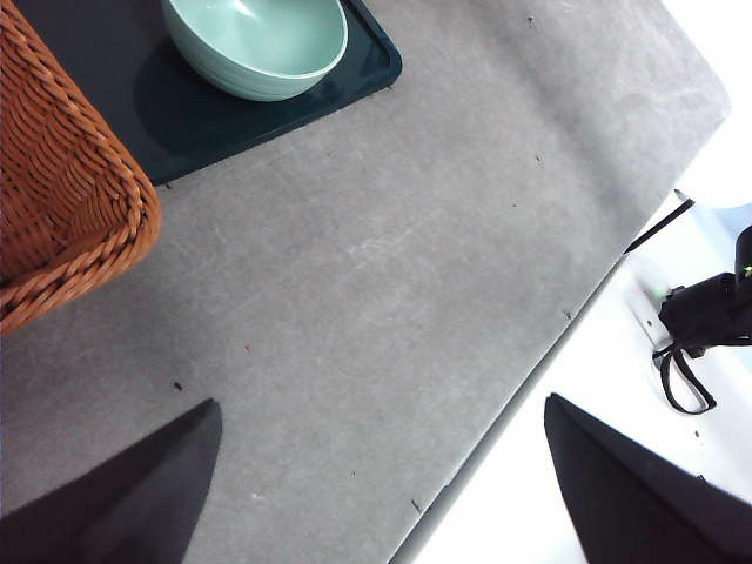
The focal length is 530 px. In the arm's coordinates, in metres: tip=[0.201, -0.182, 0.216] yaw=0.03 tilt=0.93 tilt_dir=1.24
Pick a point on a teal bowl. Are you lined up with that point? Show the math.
Teal bowl: pixel (262, 49)
Going straight down, the gripper lands at: (228, 501)
Error right in the image ≈ -0.020 m (measured parallel to the ground, though from here the point appears right of the landing spot)
Error up in the image ≈ 0.305 m
Image right, in the arm's axes = (cos(yaw), sin(yaw)) = (cos(0.03), sin(0.03)) = (1.000, 0.030)
Image up, in the arm's axes = (-sin(yaw), cos(yaw)) = (-0.030, 1.000)
Move = error right × image right + error up × image up = -0.020 × (1.000, 0.030) + 0.305 × (-0.030, 1.000) = (-0.029, 0.304) m
Target = tip + move = (0.201, -0.182) + (-0.029, 0.304) = (0.172, 0.122) m
Length of the move = √((-0.029)² + 0.304²) = 0.305 m
Lined up (within 0.02 m)? 0.305 ≥ 0.02, so no
